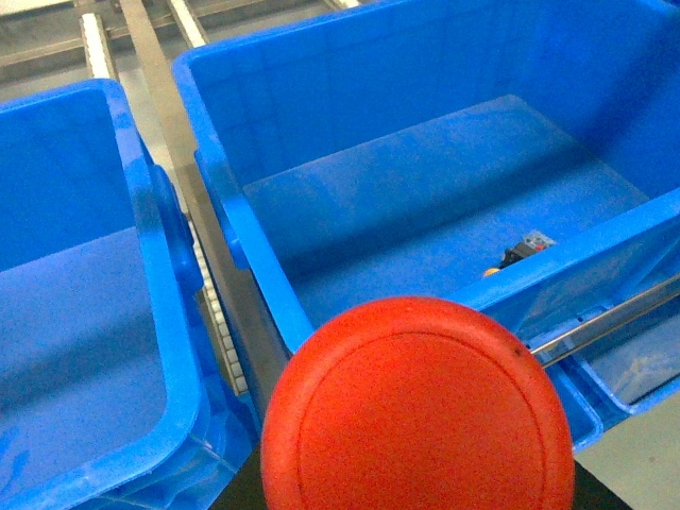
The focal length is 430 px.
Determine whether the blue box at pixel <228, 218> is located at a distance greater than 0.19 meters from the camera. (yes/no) Yes.
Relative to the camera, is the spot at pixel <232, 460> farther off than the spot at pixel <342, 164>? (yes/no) No.
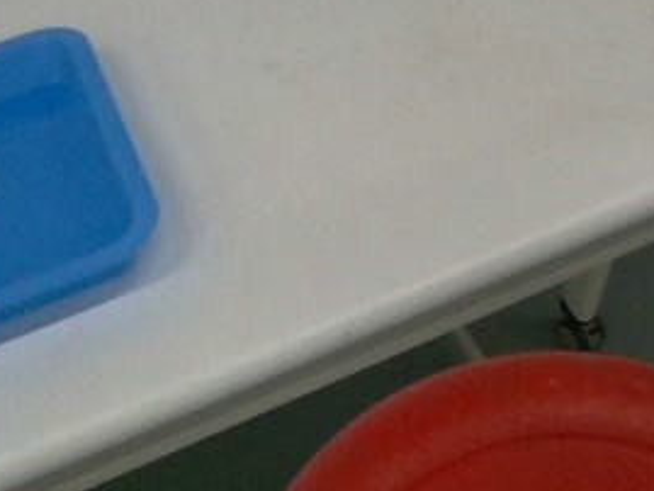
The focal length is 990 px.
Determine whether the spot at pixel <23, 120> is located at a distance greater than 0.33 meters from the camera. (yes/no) Yes.
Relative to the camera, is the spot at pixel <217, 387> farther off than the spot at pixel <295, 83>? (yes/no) No.
